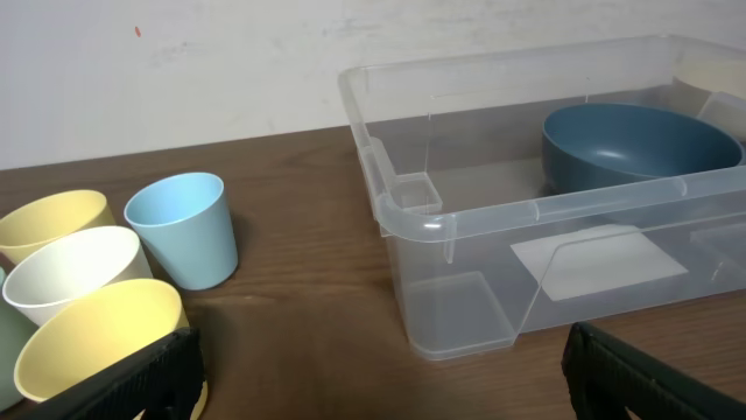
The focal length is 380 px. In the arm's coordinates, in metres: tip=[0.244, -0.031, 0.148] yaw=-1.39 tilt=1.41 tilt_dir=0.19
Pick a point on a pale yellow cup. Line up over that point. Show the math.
Pale yellow cup: at (68, 211)
Going straight down, the gripper lands: below the picture
Gap right in the picture ≈ -0.268 m
Gap up in the picture ≈ 0.201 m
Picture right, in the arm's axes = (cos(yaw), sin(yaw)) = (cos(-1.39), sin(-1.39)) = (0.180, -0.984)
Picture up, in the arm's axes = (-sin(yaw), cos(yaw)) = (0.984, 0.180)
Move = gap right × picture right + gap up × picture up = -0.268 × (0.180, -0.984) + 0.201 × (0.984, 0.180) = (0.150, 0.300) m
Goal = tip + move = (0.244, -0.031) + (0.150, 0.300) = (0.394, 0.269) m
Distance to move = √(0.150² + 0.300²) = 0.335 m
Lined up already (within 0.02 m)? 0.335 ≥ 0.02, so no
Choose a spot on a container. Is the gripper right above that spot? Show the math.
Container: at (519, 260)
Going straight down, the gripper lands: below the picture
Gap right in the picture ≈ 0.078 m
Gap up in the picture ≈ 0.098 m
Picture right, in the arm's axes = (cos(yaw), sin(yaw)) = (cos(-1.39), sin(-1.39)) = (0.180, -0.984)
Picture up, in the arm's axes = (-sin(yaw), cos(yaw)) = (0.984, 0.180)
Move = gap right × picture right + gap up × picture up = 0.078 × (0.180, -0.984) + 0.098 × (0.984, 0.180) = (0.110, -0.059) m
Goal = tip + move = (0.244, -0.031) + (0.110, -0.059) = (0.354, -0.090) m
Distance to move = √(0.110² + (-0.059)²) = 0.125 m
Lined up (within 0.02 m)? 0.125 ≥ 0.02, so no
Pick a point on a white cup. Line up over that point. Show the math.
White cup: at (94, 258)
Going straight down, the gripper lands: below the picture
Gap right in the picture ≈ -0.216 m
Gap up in the picture ≈ 0.150 m
Picture right, in the arm's axes = (cos(yaw), sin(yaw)) = (cos(-1.39), sin(-1.39)) = (0.180, -0.984)
Picture up, in the arm's axes = (-sin(yaw), cos(yaw)) = (0.984, 0.180)
Move = gap right × picture right + gap up × picture up = -0.216 × (0.180, -0.984) + 0.150 × (0.984, 0.180) = (0.109, 0.240) m
Goal = tip + move = (0.244, -0.031) + (0.109, 0.240) = (0.353, 0.209) m
Distance to move = √(0.109² + 0.240²) = 0.264 m
Lined up already (within 0.02 m)? 0.264 ≥ 0.02, so no
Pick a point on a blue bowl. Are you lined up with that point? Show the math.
Blue bowl: at (614, 144)
Going straight down, the gripper lands: below the picture
Gap right in the picture ≈ 0.264 m
Gap up in the picture ≈ 0.333 m
Picture right, in the arm's axes = (cos(yaw), sin(yaw)) = (cos(-1.39), sin(-1.39)) = (0.180, -0.984)
Picture up, in the arm's axes = (-sin(yaw), cos(yaw)) = (0.984, 0.180)
Move = gap right × picture right + gap up × picture up = 0.264 × (0.180, -0.984) + 0.333 × (0.984, 0.180) = (0.375, -0.200) m
Goal = tip + move = (0.244, -0.031) + (0.375, -0.200) = (0.619, -0.231) m
Distance to move = √(0.375² + (-0.200)²) = 0.425 m
Lined up (within 0.02 m)? 0.425 ≥ 0.02, so no
